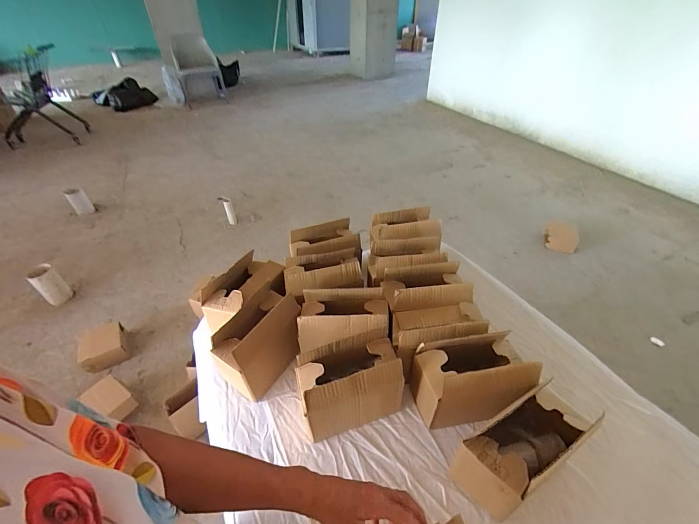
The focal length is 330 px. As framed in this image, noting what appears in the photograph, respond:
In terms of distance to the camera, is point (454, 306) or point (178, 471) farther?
point (454, 306)

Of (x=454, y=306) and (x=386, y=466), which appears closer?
(x=386, y=466)

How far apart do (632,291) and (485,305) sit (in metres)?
1.62

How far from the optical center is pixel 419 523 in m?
0.40

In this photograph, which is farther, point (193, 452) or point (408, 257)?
point (408, 257)

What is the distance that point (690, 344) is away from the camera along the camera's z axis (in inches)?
64.24

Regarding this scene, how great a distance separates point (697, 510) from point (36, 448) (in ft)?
2.87

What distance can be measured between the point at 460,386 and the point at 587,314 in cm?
161.9

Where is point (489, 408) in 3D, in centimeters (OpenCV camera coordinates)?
(24.4, 25.7, 57.9)

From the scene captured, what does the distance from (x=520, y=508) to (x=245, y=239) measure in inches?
79.74

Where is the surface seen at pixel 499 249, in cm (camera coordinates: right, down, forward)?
(97.4, -8.1, 215.0)

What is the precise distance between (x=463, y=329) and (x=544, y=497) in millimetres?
289

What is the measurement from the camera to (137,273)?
6.677 ft

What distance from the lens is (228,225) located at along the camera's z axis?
2.36 metres

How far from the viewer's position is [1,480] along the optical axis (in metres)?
0.18

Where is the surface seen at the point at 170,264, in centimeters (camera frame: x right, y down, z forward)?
(-114.5, 1.8, 211.2)

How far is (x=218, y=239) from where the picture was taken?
2244mm

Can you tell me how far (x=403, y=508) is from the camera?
395 mm

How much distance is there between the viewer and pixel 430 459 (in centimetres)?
59.2

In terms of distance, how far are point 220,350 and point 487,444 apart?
1.604 feet

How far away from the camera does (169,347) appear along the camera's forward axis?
1617 millimetres

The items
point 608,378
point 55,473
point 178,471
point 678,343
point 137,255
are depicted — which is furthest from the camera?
point 137,255

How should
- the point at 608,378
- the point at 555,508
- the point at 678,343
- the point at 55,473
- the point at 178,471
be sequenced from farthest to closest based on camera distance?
the point at 678,343 > the point at 608,378 > the point at 555,508 > the point at 178,471 > the point at 55,473
